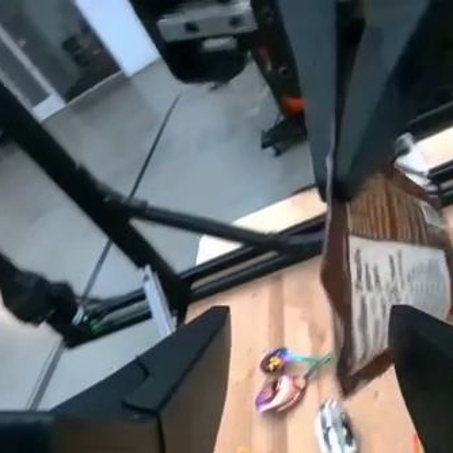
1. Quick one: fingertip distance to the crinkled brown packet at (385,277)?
roughly 32 mm
